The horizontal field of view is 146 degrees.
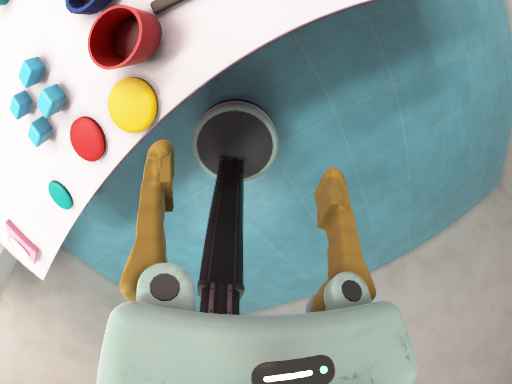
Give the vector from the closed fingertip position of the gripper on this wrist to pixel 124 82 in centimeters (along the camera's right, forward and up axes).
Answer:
(-14.7, 3.9, 11.1)

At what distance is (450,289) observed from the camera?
142.2 cm

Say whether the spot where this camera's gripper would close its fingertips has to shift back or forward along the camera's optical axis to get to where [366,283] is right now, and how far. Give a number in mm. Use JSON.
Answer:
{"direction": "back", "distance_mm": 66}

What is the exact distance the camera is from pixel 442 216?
173.7 centimetres

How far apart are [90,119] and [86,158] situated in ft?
0.213

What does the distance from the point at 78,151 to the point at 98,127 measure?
6.2 centimetres

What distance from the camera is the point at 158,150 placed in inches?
4.18

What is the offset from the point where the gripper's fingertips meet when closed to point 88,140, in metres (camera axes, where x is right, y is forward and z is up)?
(-0.233, 0.075, 0.058)

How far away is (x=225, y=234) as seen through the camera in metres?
0.604

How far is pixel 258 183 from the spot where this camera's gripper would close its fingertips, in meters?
1.195

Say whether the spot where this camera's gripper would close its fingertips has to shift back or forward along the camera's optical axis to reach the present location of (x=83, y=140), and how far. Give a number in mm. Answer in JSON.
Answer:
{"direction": "forward", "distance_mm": 73}

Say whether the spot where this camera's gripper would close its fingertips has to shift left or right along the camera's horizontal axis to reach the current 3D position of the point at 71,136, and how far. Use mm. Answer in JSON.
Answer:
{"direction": "left", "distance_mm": 269}

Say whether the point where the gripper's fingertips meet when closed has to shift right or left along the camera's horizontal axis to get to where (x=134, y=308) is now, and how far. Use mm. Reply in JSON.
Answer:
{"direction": "left", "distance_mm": 24}

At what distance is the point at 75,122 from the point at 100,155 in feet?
0.214

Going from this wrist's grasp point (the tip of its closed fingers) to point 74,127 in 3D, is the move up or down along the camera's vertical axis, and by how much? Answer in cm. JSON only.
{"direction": "up", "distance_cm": 7.7}

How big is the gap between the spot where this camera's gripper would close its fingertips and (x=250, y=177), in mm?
924

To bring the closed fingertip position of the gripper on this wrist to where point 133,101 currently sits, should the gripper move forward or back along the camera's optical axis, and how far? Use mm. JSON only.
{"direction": "forward", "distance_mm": 54}

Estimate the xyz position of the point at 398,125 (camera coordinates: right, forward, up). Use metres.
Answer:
(0.962, 1.072, 0.449)

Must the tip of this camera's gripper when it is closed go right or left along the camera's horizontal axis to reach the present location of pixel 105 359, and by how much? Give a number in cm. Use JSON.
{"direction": "left", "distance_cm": 2.7}

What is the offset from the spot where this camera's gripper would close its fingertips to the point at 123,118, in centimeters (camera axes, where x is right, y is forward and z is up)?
(-15.9, 6.5, 7.6)
